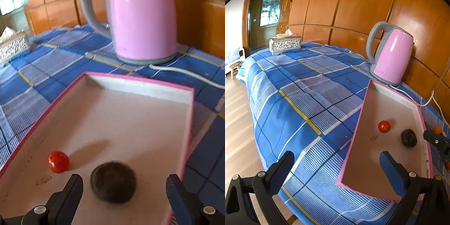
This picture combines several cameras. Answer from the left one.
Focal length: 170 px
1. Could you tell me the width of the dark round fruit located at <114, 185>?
Approx. 0.045 m.
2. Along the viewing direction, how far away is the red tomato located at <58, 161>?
Approx. 0.172 m.
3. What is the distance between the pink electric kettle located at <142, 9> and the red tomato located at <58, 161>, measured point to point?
Approx. 0.287 m.
